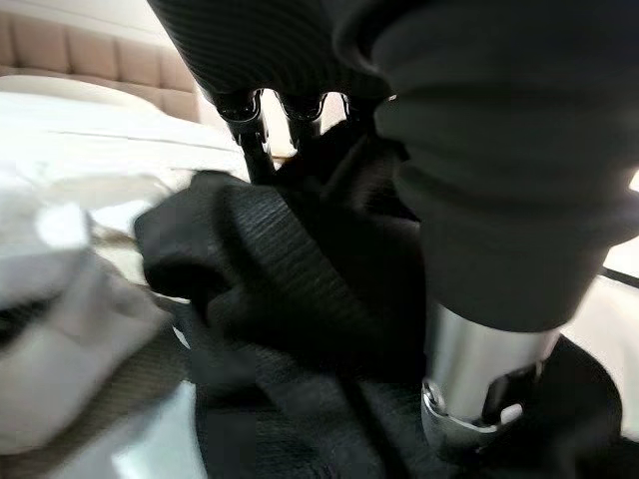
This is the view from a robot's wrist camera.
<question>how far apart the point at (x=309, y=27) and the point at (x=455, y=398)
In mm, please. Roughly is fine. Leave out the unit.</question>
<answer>85</answer>
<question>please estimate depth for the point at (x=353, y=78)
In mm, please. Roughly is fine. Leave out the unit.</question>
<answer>77</answer>
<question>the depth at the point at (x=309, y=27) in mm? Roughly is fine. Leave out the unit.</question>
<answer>64</answer>
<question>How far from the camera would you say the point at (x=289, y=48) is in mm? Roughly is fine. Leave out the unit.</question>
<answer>71</answer>
